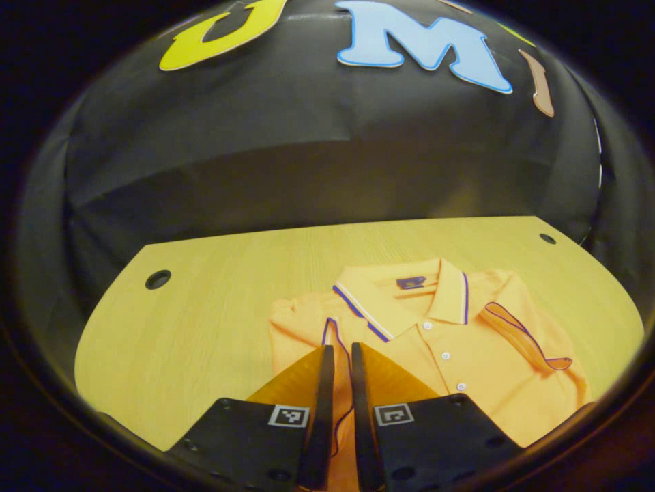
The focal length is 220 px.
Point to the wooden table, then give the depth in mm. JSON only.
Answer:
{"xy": [191, 328], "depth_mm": 211}

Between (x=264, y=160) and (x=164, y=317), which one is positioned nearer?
(x=164, y=317)

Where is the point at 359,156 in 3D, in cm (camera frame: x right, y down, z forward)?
(5.6, -18.3, 36.0)

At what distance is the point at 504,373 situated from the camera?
125mm

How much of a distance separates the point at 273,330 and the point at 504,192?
588mm

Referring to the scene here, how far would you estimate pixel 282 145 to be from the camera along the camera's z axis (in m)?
0.343

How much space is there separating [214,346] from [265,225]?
0.296 m

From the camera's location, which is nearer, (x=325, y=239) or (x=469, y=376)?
(x=469, y=376)

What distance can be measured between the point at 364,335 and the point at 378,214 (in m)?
0.296

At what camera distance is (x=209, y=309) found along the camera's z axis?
0.796 ft

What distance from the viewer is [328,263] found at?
31.9 cm

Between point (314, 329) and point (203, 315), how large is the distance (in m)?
0.147

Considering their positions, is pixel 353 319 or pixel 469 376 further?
pixel 353 319

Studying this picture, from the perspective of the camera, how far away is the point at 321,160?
362mm

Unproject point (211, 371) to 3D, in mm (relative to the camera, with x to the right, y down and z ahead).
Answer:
(-118, 138, 160)

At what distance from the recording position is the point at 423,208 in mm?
425

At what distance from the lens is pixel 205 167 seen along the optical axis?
0.352 metres

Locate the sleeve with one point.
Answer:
[522, 335]

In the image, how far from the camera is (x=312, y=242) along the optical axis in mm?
372
